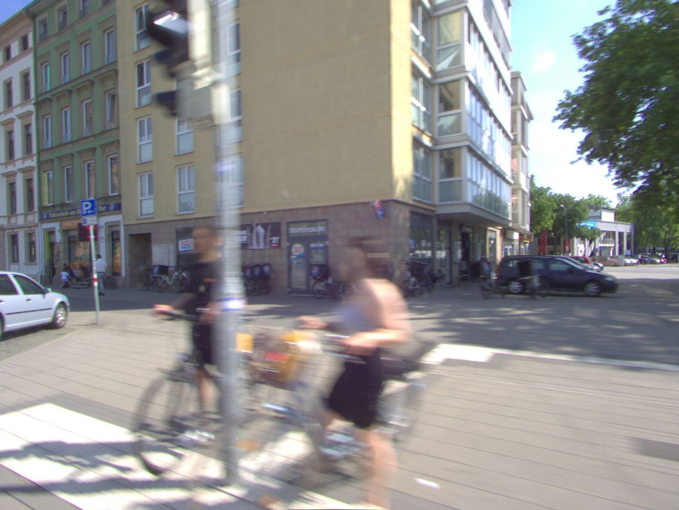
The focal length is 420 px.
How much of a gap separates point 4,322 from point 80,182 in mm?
19038

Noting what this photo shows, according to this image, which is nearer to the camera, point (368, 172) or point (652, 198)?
point (368, 172)

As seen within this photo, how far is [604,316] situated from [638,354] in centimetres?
388

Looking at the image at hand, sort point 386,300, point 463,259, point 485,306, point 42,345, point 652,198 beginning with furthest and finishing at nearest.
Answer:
1. point 463,259
2. point 652,198
3. point 485,306
4. point 42,345
5. point 386,300

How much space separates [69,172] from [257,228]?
16.2 meters

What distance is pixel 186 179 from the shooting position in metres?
19.4

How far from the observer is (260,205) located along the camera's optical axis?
17028 mm

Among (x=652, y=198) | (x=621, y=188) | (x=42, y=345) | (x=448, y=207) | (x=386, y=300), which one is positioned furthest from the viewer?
(x=621, y=188)

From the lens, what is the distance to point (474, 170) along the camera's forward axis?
722 inches

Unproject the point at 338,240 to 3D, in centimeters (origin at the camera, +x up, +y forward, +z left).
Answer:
(52, 1527, 6)

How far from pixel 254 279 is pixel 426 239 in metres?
7.18

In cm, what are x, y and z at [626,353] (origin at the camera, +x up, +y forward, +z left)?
(-145, 646, -440)

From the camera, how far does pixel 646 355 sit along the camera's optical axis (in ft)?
20.7

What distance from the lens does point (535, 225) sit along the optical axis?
172ft

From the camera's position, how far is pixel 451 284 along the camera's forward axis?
20.4 metres

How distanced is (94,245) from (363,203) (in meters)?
21.6

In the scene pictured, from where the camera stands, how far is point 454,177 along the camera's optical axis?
800 inches

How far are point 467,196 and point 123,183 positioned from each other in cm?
1743

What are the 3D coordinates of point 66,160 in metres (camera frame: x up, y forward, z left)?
(5.51, 25.09, 16.62)

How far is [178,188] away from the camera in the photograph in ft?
65.2

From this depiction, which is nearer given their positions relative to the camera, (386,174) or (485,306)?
(485,306)

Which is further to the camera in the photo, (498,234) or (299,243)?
(498,234)

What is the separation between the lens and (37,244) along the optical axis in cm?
2716
